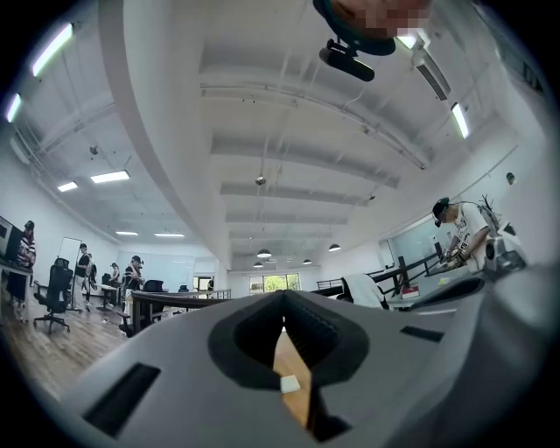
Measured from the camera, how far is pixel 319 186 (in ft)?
12.765

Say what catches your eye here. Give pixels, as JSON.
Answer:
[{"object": "case", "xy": [289, 384]}]

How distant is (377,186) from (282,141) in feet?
11.425

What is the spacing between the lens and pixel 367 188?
3.946 metres

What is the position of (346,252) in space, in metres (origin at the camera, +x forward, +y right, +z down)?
(5.451, 2.947, 1.287)

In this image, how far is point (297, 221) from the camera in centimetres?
517.1

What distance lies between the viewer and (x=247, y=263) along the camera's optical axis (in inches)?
230.28

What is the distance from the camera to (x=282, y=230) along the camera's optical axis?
5648 mm

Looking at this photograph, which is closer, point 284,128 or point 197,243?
point 284,128

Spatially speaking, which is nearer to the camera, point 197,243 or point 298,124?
point 298,124

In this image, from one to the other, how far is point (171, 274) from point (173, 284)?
0.410m

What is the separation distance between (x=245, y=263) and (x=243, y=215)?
94.76 inches

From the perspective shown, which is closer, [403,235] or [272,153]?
[272,153]

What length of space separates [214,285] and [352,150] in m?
6.216

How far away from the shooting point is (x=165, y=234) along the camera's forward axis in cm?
385.6

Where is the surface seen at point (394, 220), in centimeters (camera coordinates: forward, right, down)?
(378.2, 396.7, -9.6)

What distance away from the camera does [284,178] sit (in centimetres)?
349.1

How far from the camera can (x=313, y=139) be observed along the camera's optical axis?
7.930ft
